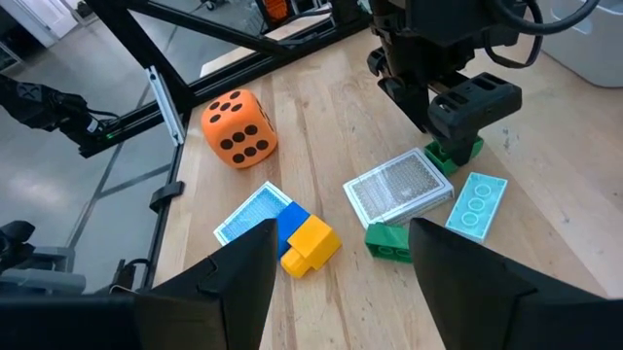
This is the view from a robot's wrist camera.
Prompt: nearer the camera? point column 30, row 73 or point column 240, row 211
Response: point column 240, row 211

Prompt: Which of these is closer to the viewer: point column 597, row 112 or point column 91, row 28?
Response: point column 597, row 112

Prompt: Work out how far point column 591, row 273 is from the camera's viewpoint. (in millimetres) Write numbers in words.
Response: two hundred twenty-five millimetres

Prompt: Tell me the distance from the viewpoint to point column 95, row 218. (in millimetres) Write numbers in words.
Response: two thousand seventy-eight millimetres

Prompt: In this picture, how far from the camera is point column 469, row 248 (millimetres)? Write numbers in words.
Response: seventy-nine millimetres

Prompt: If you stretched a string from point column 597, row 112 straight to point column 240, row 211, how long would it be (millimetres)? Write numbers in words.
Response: three hundred eighty-four millimetres

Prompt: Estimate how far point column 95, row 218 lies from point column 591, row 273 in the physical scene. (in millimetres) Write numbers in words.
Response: two thousand four hundred eighty-nine millimetres

